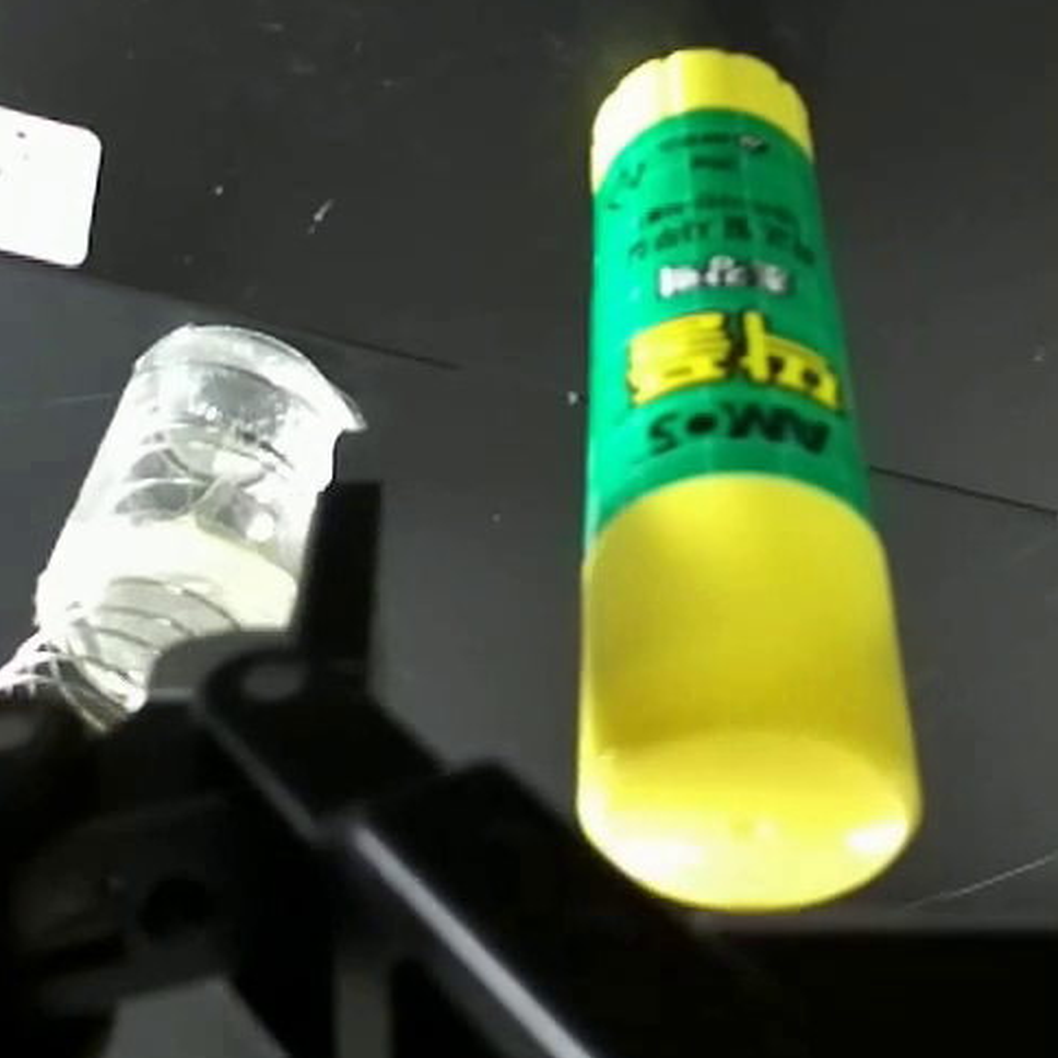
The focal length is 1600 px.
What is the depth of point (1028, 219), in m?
0.23
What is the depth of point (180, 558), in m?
0.31
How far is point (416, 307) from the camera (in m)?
0.25
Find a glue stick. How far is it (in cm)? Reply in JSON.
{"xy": [746, 748], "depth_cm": 13.6}
